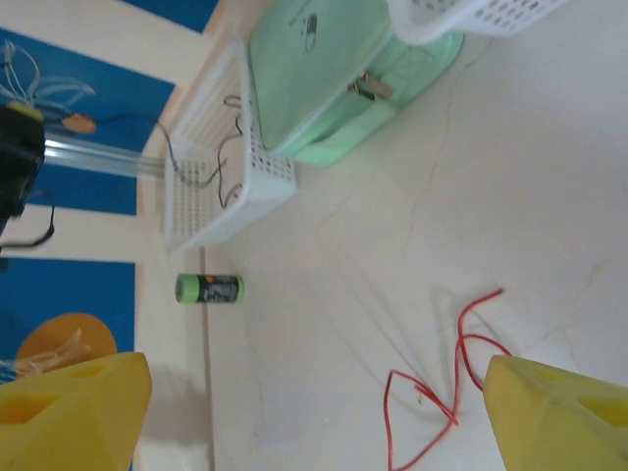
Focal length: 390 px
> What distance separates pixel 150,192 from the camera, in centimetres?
90.2 cm
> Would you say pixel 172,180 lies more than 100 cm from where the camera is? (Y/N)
N
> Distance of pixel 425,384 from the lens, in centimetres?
36.4 cm
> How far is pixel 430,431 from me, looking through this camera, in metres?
0.355 m
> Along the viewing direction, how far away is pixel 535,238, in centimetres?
29.6 cm
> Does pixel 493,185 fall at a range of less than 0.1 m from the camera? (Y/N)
N
